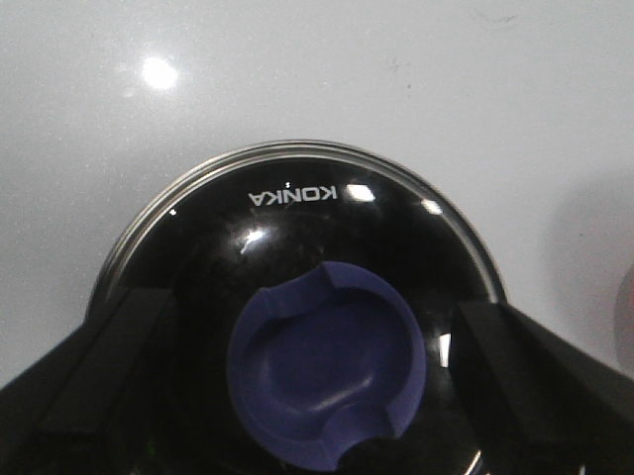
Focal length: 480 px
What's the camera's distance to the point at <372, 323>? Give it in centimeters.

The camera is 15.5 centimeters from the point at <372, 323>.

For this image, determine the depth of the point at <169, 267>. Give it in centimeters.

Around 19.2 centimeters.

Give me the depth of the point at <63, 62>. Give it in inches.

That's 11.6 inches.

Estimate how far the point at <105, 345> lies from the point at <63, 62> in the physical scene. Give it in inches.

Estimated: 10.4 inches.

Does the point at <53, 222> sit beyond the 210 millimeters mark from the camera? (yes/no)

yes

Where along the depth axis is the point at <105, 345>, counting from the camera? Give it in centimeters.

The depth is 8.7 centimeters.

